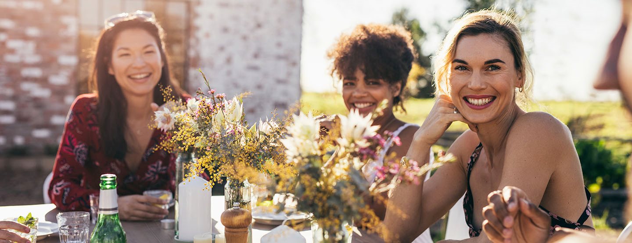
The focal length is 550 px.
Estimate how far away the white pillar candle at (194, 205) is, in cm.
221.9
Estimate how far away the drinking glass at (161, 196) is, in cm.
281.1
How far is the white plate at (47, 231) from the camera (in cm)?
235.7
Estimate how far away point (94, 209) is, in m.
2.576
